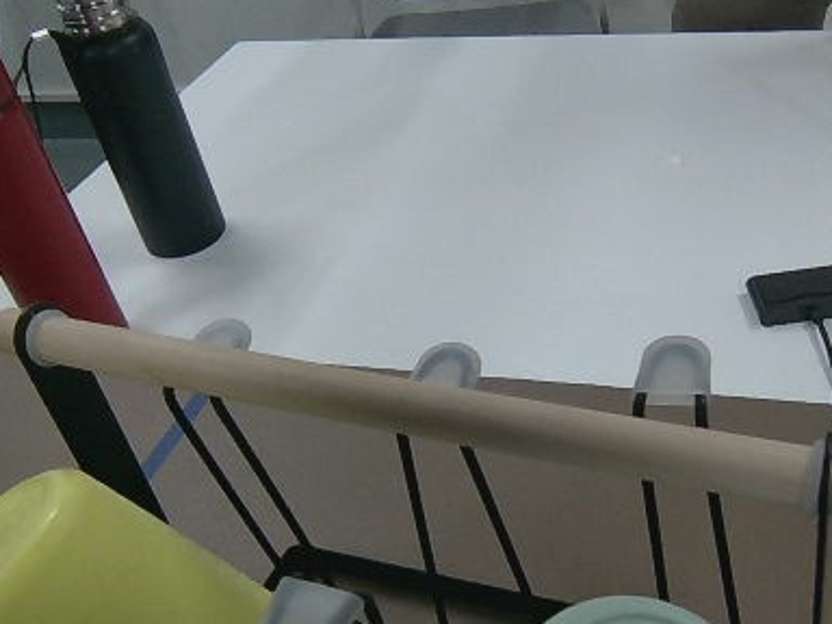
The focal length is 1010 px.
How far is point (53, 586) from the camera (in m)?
0.243
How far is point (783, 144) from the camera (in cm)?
88.6
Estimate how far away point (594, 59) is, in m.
1.072
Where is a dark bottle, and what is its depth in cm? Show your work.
Pixel: (107, 44)
Edge pixels: (94, 126), (173, 92)
Apparent span = sqrt((173 - 94)^2 + (126 - 92)^2) = 86 px
Actual span ≈ 6.7 cm
Depth = focal length * actual span / apparent span = 1010 * 6.7 / 86 = 78.7 cm
